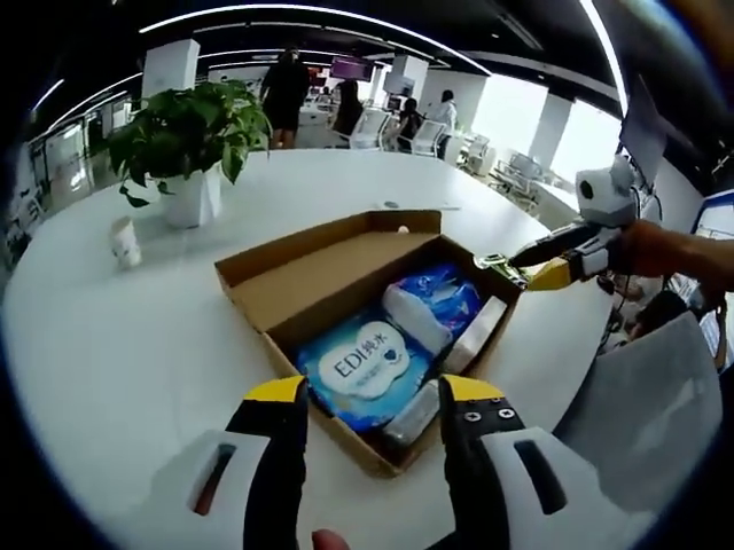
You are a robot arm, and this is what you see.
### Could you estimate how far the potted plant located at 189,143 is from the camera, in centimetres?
around 26.9 cm

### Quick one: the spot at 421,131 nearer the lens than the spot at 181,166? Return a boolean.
false

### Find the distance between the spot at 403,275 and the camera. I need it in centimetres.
around 33.1 cm

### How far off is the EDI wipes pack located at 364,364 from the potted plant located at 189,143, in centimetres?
around 43.2 cm

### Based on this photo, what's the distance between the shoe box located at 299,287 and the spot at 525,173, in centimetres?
around 472.4 cm

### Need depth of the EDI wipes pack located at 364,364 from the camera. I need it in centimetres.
around 24.4 cm

